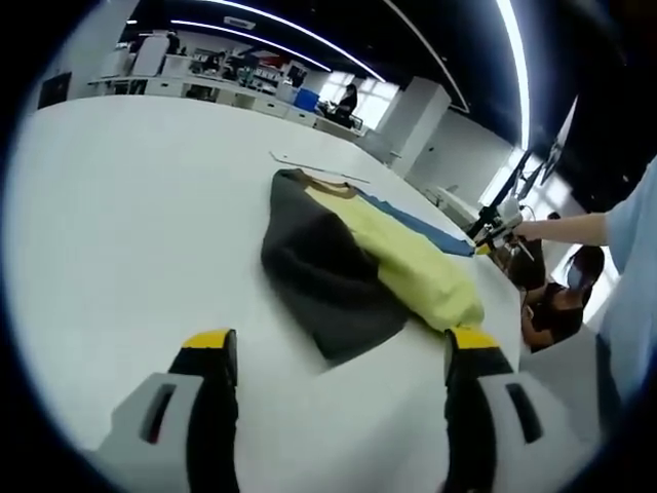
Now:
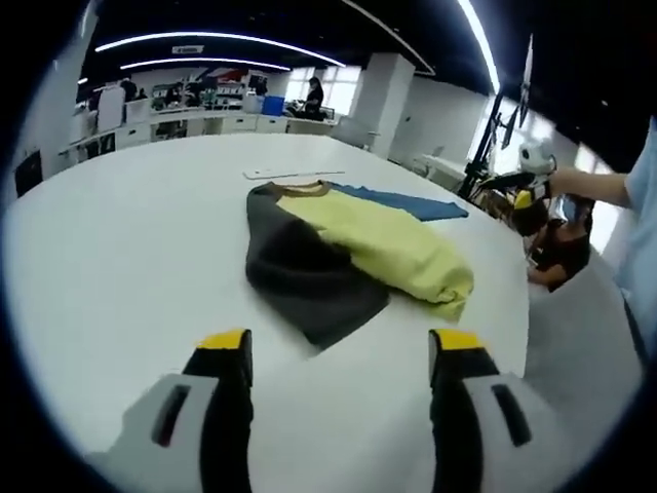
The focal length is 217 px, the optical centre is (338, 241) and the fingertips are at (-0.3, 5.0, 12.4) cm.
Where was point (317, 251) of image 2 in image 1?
[346, 254]
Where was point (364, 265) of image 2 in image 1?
[390, 282]
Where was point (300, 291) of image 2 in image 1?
[320, 293]
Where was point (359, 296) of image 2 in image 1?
[379, 313]
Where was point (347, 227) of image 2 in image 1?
[377, 237]
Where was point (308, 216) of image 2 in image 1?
[340, 214]
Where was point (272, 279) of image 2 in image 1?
[292, 273]
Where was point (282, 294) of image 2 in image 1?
[298, 292]
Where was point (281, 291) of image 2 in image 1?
[298, 288]
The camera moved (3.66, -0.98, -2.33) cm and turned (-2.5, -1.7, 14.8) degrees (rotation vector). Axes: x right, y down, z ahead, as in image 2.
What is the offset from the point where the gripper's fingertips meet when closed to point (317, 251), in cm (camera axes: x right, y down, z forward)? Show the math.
In image 1: (346, 254)
Lens distortion: small
With the camera's turn undone = (346, 254) rotated by (2.5, 1.7, -14.8) degrees = (354, 241)
Shift in x = 354 − 317 = 37 px
Pixels from centre = 354 − 338 = 16 px
Depth = (focal length × move right − pixels from centre × move ahead) / shift = (217 × 3.66 − 16 × (-2.33)) / 37 = (794.22 − (-37.28)) / 37 = 831.5 / 37 = 22.5 cm
Right of the camera = (x − centre x) × depth / focal length = (317 − 338) × 22.5 / 217 = -2.2 cm
Down from the camera = (y − centre y) × depth / focal length = (251 − 241) × 22.5 / 217 = 1.0 cm
From the fingertips = (right, down, depth) − fingertips = (-2.2, 1.0, 22.5) − (-0.3, 5.0, 12.4) = (-1.9, -4.0, 10.1) cm
Between the fingers? no
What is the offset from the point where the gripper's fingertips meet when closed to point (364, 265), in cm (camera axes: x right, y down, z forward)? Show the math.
In image 1: (390, 282)
Lens distortion: small
With the camera's turn undone = (390, 282) rotated by (2.5, 1.7, -14.8) degrees = (404, 257)
Shift in x = 404 − 364 = 40 px
Pixels from centre = 404 − 338 = 66 px
Depth = (focal length × move right − pixels from centre × move ahead) / shift = (217 × 3.66 − 66 × (-2.33)) / 40 = (794.22 − (-153.78)) / 40 = 948 / 40 = 23.7 cm
Right of the camera = (x − centre x) × depth / focal length = (364 − 338) × 23.7 / 217 = 2.8 cm
Down from the camera = (y − centre y) × depth / focal length = (265 − 241) × 23.7 / 217 = 2.6 cm
From the fingertips = (right, down, depth) − fingertips = (2.8, 2.6, 23.7) − (-0.3, 5.0, 12.4) = (3.1, -2.4, 11.3) cm
Between the fingers? no
